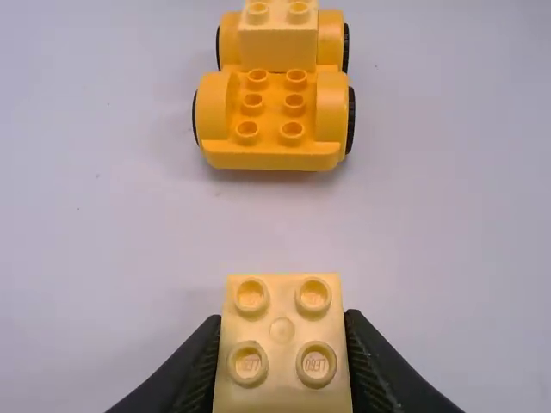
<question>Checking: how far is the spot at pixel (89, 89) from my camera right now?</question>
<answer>About 176 millimeters from the camera.</answer>
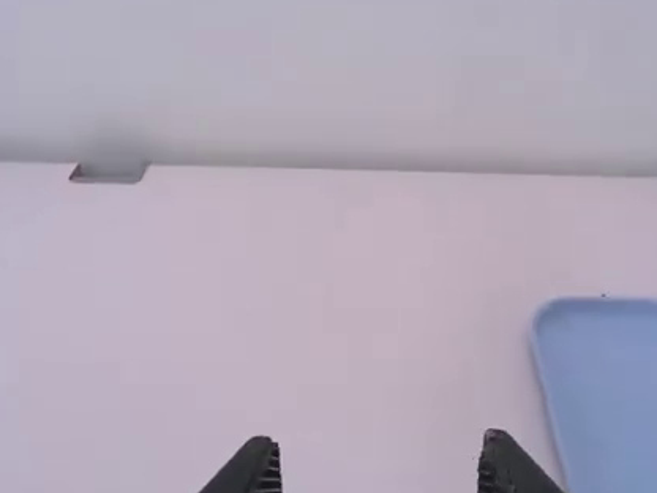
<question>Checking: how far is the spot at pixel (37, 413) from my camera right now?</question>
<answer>About 373 millimeters from the camera.</answer>
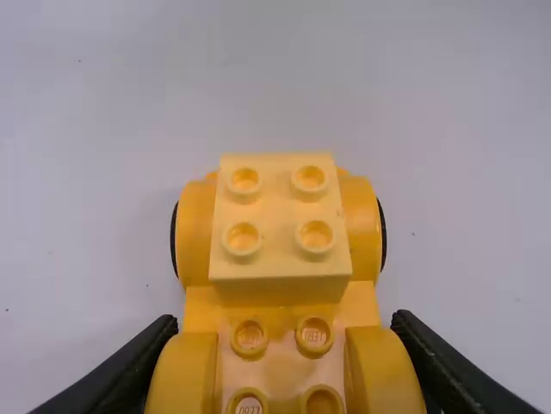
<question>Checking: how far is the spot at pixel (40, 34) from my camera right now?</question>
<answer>About 187 millimeters from the camera.</answer>
